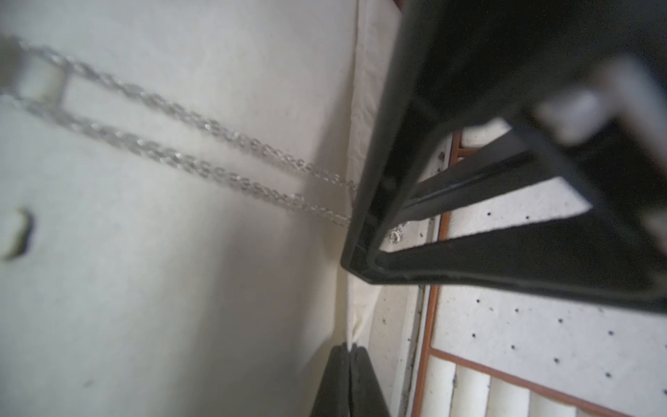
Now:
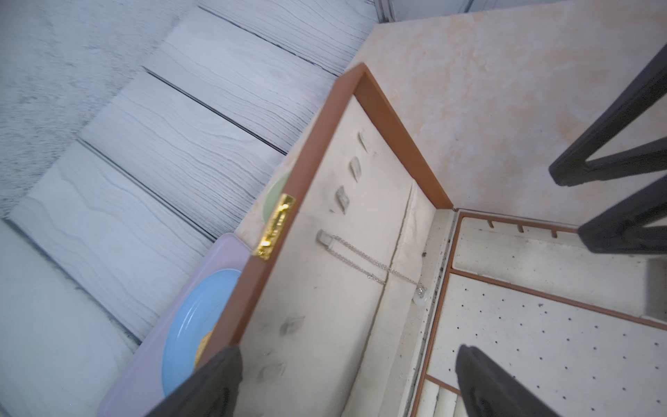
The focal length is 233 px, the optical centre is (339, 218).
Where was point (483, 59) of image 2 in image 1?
out of view
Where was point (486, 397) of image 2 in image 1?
on the gripper
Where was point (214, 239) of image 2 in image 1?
hidden
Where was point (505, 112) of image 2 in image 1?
out of view
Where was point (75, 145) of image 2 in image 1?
out of view
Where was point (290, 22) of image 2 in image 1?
out of view
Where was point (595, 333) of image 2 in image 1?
out of view
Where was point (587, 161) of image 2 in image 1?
moved
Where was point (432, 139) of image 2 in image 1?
out of view
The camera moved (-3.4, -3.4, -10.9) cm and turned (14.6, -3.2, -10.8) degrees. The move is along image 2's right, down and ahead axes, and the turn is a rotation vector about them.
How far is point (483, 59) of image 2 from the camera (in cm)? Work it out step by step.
Match in image 1: out of view, so can't triangulate
Depth ≈ 38.5 cm
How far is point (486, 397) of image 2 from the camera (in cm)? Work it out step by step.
Match in image 1: it moves with the camera, so can't triangulate
Depth ≈ 7.3 cm
